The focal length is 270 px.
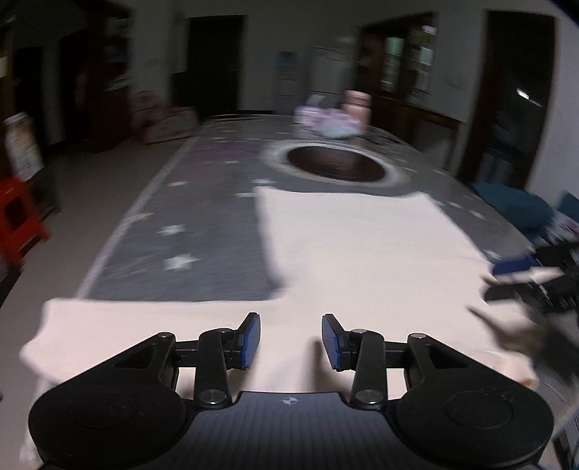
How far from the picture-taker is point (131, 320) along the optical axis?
18.7 cm

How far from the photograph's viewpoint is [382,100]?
211.9 cm

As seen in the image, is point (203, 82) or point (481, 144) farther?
point (203, 82)

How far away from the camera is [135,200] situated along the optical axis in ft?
5.649

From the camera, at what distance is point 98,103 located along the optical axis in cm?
237.5

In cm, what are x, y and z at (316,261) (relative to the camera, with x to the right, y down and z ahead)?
(2.4, 0.7, 26.0)

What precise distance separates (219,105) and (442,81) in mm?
3535

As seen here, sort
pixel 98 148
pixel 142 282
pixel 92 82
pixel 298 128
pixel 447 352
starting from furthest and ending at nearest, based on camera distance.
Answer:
pixel 98 148 > pixel 92 82 > pixel 298 128 > pixel 142 282 > pixel 447 352

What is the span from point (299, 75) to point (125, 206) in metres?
3.814

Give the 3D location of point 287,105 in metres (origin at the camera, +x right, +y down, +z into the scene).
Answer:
(-0.055, -2.602, 4.197)

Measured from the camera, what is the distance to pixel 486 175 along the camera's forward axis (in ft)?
7.873

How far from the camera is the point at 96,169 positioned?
221.9 cm

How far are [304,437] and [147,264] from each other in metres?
0.245

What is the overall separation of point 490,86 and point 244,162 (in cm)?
257.4

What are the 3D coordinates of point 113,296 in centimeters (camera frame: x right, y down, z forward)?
(-16.1, 3.9, 20.4)

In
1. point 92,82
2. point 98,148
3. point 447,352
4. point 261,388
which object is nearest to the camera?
point 447,352

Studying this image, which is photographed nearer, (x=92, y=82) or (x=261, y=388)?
(x=261, y=388)

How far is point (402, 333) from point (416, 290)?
59 millimetres

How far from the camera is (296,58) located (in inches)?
147.05

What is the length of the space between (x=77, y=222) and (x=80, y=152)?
234.4 cm

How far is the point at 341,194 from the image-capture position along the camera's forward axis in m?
0.389

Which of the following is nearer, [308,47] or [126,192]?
[126,192]

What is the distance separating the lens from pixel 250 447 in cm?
4.4
